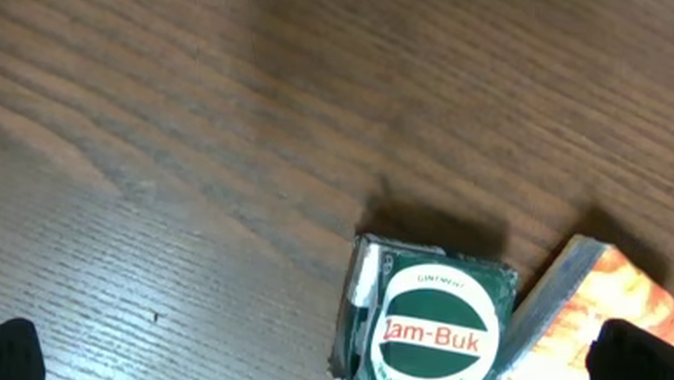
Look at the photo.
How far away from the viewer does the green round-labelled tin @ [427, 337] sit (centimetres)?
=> 22.0 cm
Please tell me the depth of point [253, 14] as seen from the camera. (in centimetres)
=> 22.8 cm
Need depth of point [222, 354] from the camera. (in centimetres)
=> 24.1 cm
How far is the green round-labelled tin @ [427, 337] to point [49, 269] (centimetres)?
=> 15.4 cm
